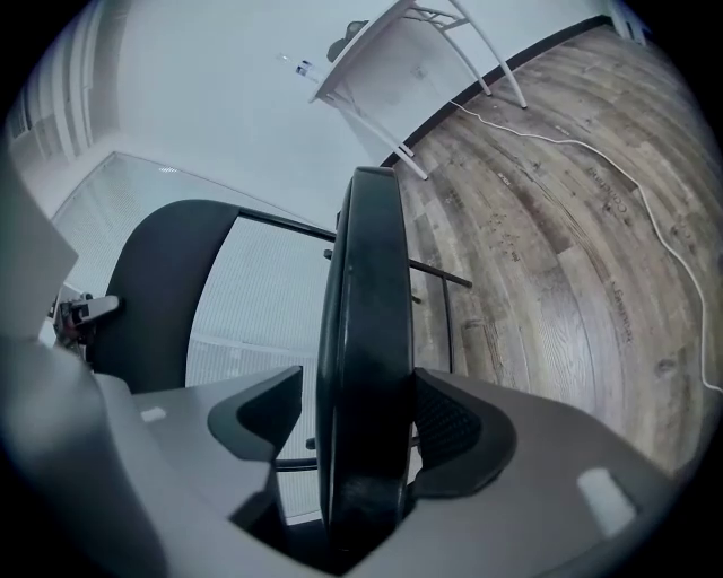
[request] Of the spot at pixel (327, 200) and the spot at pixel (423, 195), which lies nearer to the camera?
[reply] Between the spot at pixel (327, 200) and the spot at pixel (423, 195), the one that comes first in depth is the spot at pixel (423, 195).
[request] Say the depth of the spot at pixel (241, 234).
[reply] The spot at pixel (241, 234) lies at roughly 40.2 inches from the camera.
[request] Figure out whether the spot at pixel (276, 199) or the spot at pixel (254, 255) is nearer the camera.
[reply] Looking at the spot at pixel (254, 255) and the spot at pixel (276, 199), the camera sits closer to the spot at pixel (254, 255).
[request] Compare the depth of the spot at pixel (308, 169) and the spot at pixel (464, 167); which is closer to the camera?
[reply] Between the spot at pixel (308, 169) and the spot at pixel (464, 167), the one more in the foreground is the spot at pixel (464, 167).
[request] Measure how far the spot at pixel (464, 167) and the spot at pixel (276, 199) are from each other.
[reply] The distance from the spot at pixel (464, 167) to the spot at pixel (276, 199) is 55.1 inches.
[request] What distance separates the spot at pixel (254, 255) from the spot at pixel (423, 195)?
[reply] The spot at pixel (254, 255) and the spot at pixel (423, 195) sit about 45.0 inches from each other.
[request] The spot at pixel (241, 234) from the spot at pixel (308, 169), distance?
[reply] The distance from the spot at pixel (241, 234) to the spot at pixel (308, 169) is 30.7 inches.
